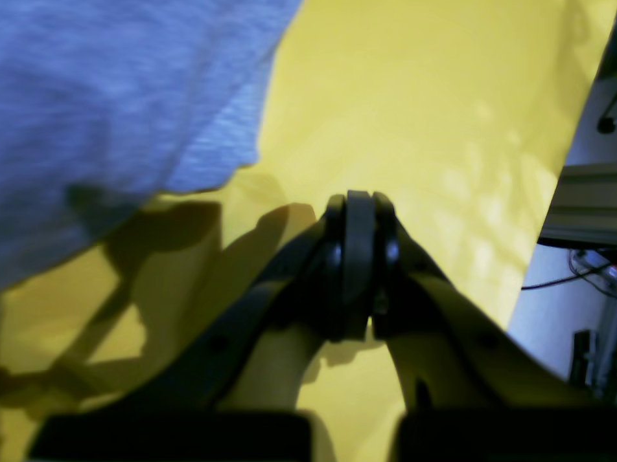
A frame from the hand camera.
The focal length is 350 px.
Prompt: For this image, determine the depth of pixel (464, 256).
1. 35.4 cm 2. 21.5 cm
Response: 2

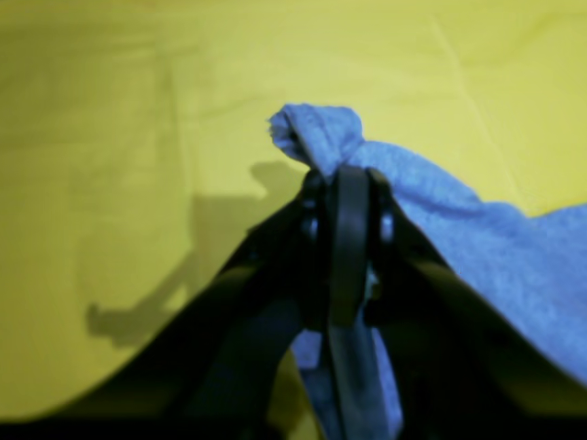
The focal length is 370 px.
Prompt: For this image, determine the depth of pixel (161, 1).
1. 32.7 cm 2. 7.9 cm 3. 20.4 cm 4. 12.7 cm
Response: 1

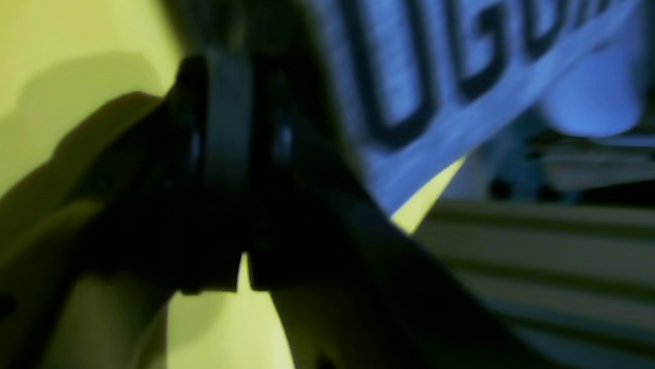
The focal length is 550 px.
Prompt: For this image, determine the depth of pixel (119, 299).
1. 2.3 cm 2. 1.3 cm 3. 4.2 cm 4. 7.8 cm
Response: 4

